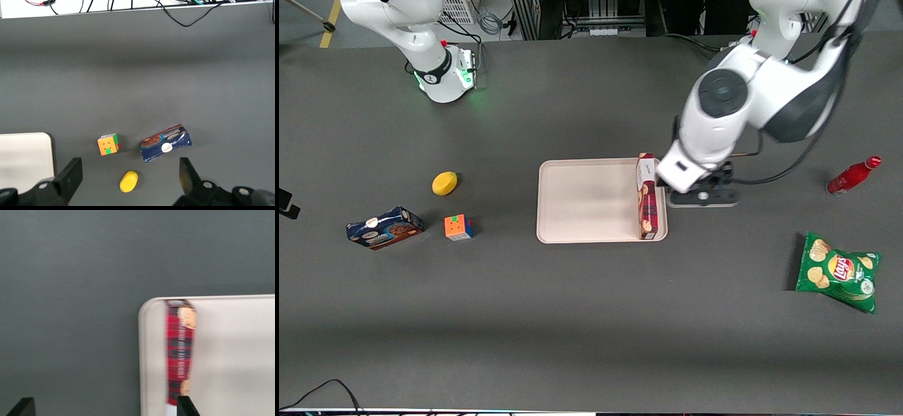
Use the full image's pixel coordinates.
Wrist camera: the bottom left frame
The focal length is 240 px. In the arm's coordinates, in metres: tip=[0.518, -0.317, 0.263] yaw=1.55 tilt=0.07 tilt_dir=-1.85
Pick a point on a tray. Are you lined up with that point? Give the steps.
Tray: at (258, 366)
Spot straight below the gripper: (124, 328)
Gap right in the image: about 0.225 m
Gap up in the image: about -0.064 m
Image right, in the arm's axes = (cos(yaw), sin(yaw)) = (cos(1.55), sin(1.55)) = (0.021, 1.000)
Image up, in the arm's axes = (-sin(yaw), cos(yaw)) = (-1.000, 0.021)
Move = gap right * image right + gap up * image up = 0.225 * (0.021, 1.000) + (-0.064) * (-1.000, 0.021) = (0.069, 0.224) m
Target = tip + move = (0.518, -0.317) + (0.069, 0.224) = (0.587, -0.093) m
Distance to move = sqrt(0.069^2 + 0.224^2) = 0.234 m
Lined up (within 0.02 m)? 0.234 >= 0.02, so no
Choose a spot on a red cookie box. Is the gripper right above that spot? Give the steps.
Red cookie box: at (179, 360)
Spot straight below the gripper: (124, 328)
Gap right in the image: about 0.086 m
Gap up in the image: about -0.040 m
Image right, in the arm's axes = (cos(yaw), sin(yaw)) = (cos(1.55), sin(1.55)) = (0.021, 1.000)
Image up, in the arm's axes = (-sin(yaw), cos(yaw)) = (-1.000, 0.021)
Move = gap right * image right + gap up * image up = 0.086 * (0.021, 1.000) + (-0.040) * (-1.000, 0.021) = (0.042, 0.085) m
Target = tip + move = (0.518, -0.317) + (0.042, 0.085) = (0.560, -0.232) m
Distance to move = sqrt(0.042^2 + 0.085^2) = 0.095 m
Lined up (within 0.02 m)? 0.095 >= 0.02, so no
